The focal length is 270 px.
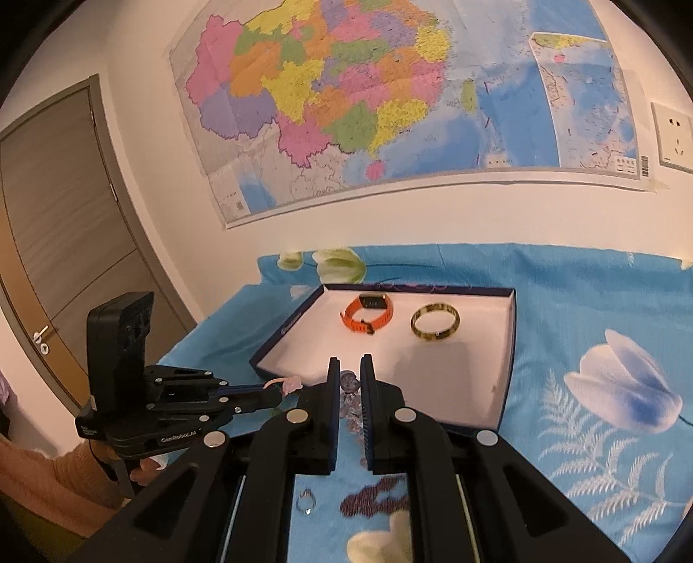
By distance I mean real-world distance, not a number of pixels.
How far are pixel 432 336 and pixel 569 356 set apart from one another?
16.4 cm

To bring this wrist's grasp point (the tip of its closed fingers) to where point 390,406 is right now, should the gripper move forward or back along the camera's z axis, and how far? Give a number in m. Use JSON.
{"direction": "back", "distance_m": 0.045}

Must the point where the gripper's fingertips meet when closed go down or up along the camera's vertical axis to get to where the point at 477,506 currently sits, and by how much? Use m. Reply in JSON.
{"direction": "down", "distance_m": 0.017}

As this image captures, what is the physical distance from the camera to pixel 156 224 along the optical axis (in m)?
1.03

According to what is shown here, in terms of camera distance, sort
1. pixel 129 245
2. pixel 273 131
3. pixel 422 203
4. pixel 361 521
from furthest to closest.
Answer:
pixel 129 245 > pixel 273 131 > pixel 422 203 > pixel 361 521

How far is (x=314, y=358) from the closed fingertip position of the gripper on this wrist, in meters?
0.22

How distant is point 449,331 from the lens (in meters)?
0.29

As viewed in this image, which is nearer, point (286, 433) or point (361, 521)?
point (286, 433)

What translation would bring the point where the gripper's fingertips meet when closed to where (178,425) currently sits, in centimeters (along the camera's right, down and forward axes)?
(-11.2, 4.6, 0.4)

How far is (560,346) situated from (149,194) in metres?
1.44

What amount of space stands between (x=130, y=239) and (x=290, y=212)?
3.500 ft

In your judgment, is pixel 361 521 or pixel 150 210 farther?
pixel 150 210

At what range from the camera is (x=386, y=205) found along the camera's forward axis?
1.347 ft

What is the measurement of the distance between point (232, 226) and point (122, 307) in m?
0.62

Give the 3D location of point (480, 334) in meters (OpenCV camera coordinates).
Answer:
(0.152, 0.040, 0.277)

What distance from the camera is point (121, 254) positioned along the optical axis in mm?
942

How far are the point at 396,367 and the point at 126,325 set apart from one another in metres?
0.26

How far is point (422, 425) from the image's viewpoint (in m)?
0.07

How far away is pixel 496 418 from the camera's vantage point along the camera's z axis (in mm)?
185

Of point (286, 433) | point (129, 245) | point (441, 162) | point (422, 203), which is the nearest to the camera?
point (286, 433)

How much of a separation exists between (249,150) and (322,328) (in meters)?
0.42

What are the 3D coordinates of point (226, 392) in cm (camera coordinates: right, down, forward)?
(-9.8, 7.5, 19.0)

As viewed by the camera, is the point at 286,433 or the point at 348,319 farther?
the point at 348,319

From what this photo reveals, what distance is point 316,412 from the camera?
0.08 metres

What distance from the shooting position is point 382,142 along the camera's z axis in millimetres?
344

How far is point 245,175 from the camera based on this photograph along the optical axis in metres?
0.53

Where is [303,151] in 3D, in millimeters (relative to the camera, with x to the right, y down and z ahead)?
(-81, -267, 422)
